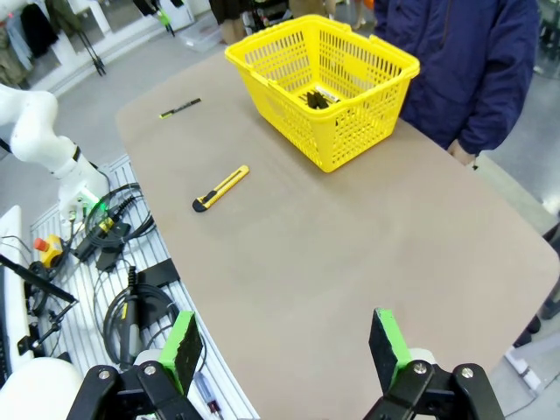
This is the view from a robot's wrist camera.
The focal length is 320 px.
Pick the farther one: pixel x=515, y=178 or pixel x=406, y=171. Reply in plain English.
Depth comparison of pixel x=515, y=178 and pixel x=406, y=171: the farther is pixel x=515, y=178.
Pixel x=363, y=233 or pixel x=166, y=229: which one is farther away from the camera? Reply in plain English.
Of pixel x=363, y=233 and pixel x=166, y=229, the more remote from the camera is pixel x=166, y=229.
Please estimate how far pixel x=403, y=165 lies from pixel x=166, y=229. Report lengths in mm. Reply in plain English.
Pixel x=403, y=165 and pixel x=166, y=229 sit about 516 millimetres from each other.
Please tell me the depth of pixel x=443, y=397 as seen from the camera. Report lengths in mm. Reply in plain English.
From the lens, pixel x=443, y=397 is about 81 millimetres away.
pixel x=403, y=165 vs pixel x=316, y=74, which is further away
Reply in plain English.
Of pixel x=403, y=165 and pixel x=316, y=74, the one sitting further away is pixel x=316, y=74.
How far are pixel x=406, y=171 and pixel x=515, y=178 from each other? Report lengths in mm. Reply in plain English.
The 3D distance between pixel x=406, y=171 and pixel x=515, y=178 comes to 1331 millimetres.
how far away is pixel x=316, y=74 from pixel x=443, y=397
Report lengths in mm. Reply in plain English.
As the crow flies, pixel x=443, y=397 to pixel x=316, y=74 is 790 millimetres.
